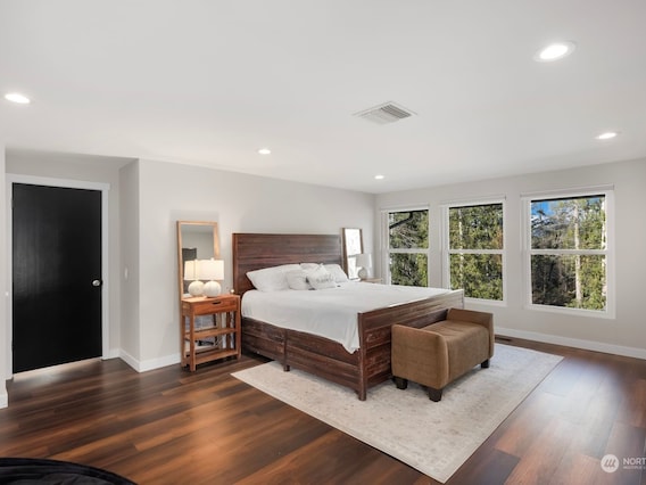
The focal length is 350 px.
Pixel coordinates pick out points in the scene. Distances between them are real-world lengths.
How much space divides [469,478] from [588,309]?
368 centimetres

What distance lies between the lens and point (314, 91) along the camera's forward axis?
228cm

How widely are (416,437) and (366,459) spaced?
44cm

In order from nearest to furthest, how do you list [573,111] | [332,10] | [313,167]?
1. [332,10]
2. [573,111]
3. [313,167]

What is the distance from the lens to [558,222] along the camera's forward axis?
15.9 ft

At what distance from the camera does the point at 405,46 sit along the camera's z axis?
1.77m

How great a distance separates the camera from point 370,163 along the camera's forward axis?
14.2ft

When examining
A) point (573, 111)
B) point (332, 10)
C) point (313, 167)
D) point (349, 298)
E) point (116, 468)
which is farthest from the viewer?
point (313, 167)

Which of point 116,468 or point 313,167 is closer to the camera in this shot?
point 116,468

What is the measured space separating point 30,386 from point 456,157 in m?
5.11

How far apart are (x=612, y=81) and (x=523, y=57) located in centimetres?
76

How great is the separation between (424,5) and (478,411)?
289 centimetres

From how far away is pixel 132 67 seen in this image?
1957mm

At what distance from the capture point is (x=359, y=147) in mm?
3613

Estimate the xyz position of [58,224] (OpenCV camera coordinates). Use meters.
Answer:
(-3.04, -0.20, 4.08)

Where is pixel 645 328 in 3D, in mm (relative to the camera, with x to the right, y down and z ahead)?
(3809, 1013, 4109)

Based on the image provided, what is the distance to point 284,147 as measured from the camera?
3.58 m

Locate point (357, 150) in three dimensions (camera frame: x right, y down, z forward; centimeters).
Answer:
(37, -98, 375)

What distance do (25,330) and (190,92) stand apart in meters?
3.45

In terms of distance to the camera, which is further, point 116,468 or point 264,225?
point 264,225

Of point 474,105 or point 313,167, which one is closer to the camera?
point 474,105

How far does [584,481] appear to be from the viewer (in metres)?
2.04

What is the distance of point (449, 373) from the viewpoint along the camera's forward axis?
10.3 ft
